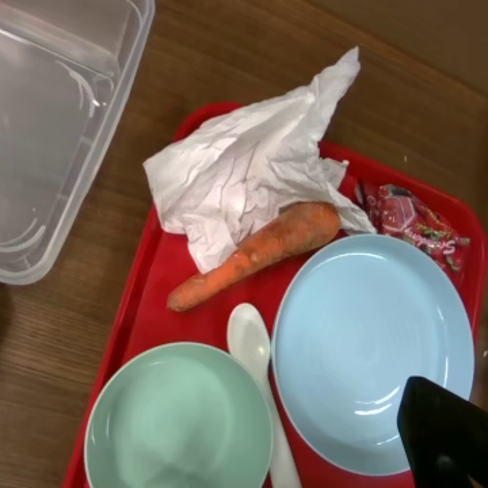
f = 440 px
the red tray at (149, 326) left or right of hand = left
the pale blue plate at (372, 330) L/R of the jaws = right
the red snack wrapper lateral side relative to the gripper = right
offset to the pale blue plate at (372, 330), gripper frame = right by 151 mm, down by 152 mm and forward by 226 mm
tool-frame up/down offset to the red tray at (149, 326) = down by 122 mm
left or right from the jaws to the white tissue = right
